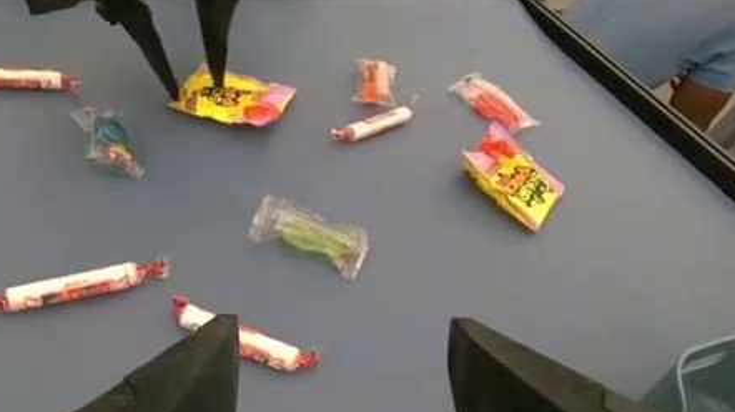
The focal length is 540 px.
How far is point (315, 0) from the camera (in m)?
0.54
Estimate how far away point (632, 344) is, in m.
0.33
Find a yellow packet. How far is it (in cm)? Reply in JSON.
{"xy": [516, 181], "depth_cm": 39.1}
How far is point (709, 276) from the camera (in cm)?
38.8
